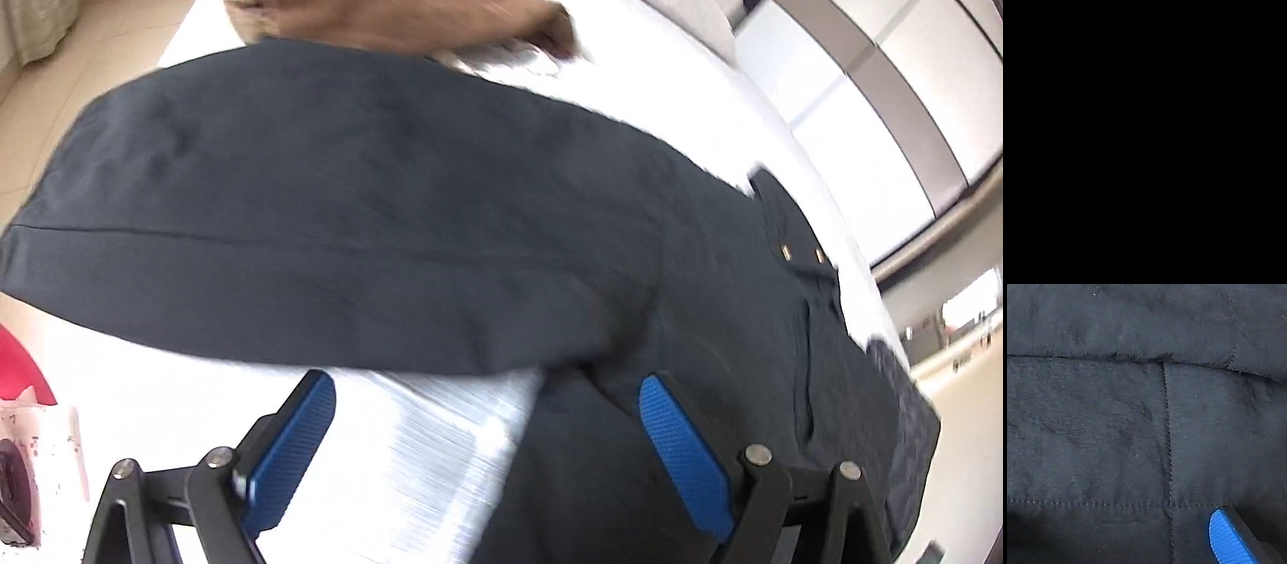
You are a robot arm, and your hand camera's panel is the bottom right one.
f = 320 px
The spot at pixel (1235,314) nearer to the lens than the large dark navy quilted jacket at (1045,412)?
No
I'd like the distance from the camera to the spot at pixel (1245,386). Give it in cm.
15.6 cm
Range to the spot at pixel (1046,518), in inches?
4.4 in
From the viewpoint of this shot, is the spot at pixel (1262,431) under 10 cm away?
No
